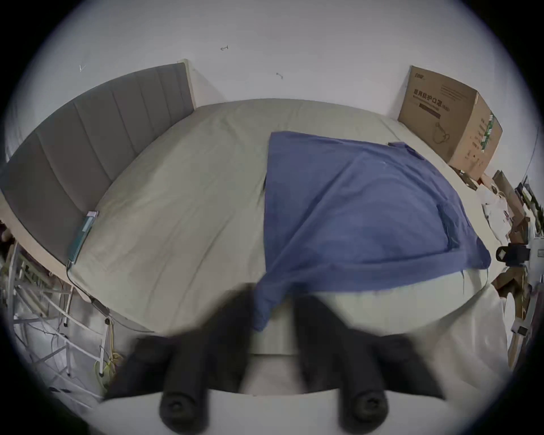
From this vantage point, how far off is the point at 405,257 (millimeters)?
Around 201 mm.
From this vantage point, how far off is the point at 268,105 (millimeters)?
Around 715 mm.
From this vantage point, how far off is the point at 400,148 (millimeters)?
Around 410 mm.
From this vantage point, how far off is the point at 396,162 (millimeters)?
Around 379 mm.
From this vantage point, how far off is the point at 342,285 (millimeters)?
Around 183 mm.
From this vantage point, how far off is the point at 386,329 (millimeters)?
Around 145 mm.
